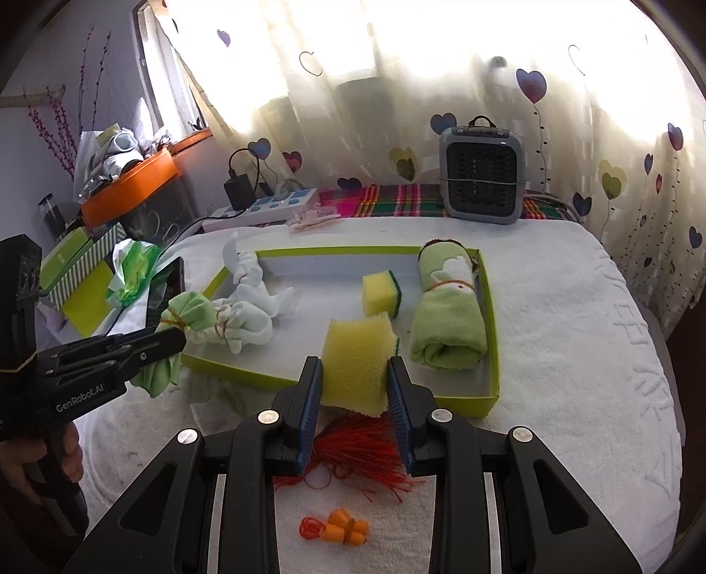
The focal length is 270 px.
**what is distance between the surface at (246, 172) and the surface at (553, 182)
Report lengths in inches. Round it. Answer in a sentence.**
The segment joining the surface at (246, 172) and the surface at (553, 182) has a length of 24in.

**Which is nearer to the camera, would you say: the surface at (417, 165) or the surface at (474, 502)? Answer in a sentence.**
In the comparison between the surface at (417, 165) and the surface at (474, 502), the closer to the camera is the surface at (474, 502).

**From where this photo was taken, how far away is the surface at (421, 509), in inches? Round it. Answer in a sentence.**
Along the camera's viewing axis, the surface at (421, 509) is 5in out.

**depth of the surface at (187, 414)
Report lengths in inches. Round it. Answer in a sentence.**
Measured from the camera, the surface at (187, 414) is 8in away.

**Estimate the distance between the camera and the surface at (412, 517). Report lengths in inches. Round it. Answer in a sentence.**
In camera coordinates, the surface at (412, 517) has a depth of 5in.

